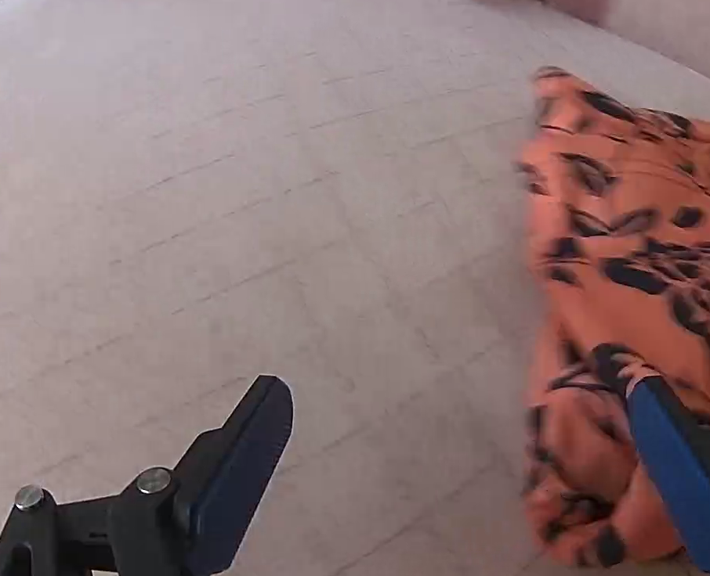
Relative to the camera, the spot at <191, 393> sits at a depth of 16.2cm.
As for the pale quilted bed at <226, 184> and the spot at <551, 369>, the farther away is the pale quilted bed at <226, 184>.
The spot at <509, 502> has a depth from the camera of 14.7cm.
The spot at <87, 369> sits 16.1cm from the camera.
